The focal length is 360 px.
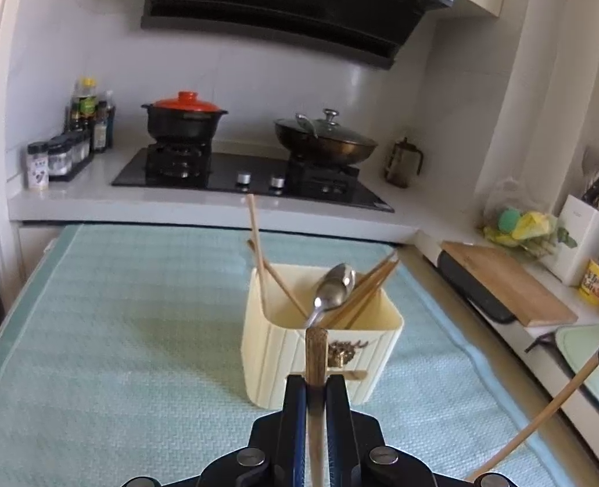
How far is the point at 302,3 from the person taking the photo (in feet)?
3.13

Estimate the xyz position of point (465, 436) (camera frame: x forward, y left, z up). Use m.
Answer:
(0.387, -0.220, -0.249)

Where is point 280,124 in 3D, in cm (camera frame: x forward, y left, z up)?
(99.4, 5.4, 34.3)

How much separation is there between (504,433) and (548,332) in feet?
0.84

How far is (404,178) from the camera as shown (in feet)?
4.38

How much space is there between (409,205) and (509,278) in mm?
463

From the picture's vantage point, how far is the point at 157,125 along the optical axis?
34.97 inches

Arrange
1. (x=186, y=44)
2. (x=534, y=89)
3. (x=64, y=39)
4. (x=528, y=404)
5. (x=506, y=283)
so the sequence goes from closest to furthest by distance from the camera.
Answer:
(x=528, y=404) < (x=506, y=283) < (x=64, y=39) < (x=534, y=89) < (x=186, y=44)

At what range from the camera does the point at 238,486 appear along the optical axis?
0.205 feet

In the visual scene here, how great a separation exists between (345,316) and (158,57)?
1109mm

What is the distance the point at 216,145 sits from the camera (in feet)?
4.08

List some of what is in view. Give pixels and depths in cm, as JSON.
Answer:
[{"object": "stove", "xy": [251, 177], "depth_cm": 98.6}, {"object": "cream ribbed utensil holder", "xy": [276, 361], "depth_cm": 34.9}, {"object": "light blue mat", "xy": [112, 375], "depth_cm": 37.1}, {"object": "red-lidded pot", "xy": [185, 116], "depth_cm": 87.3}, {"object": "wooden cutting board", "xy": [507, 282], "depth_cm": 67.4}, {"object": "wok", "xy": [324, 139], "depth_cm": 93.4}]

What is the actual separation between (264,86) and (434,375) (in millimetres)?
1095

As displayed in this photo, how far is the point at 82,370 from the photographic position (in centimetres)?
36.3

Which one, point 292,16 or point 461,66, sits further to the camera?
point 461,66

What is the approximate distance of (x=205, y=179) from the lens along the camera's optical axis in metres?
0.91

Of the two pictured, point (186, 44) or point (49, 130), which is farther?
point (186, 44)

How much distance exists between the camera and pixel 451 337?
0.59m
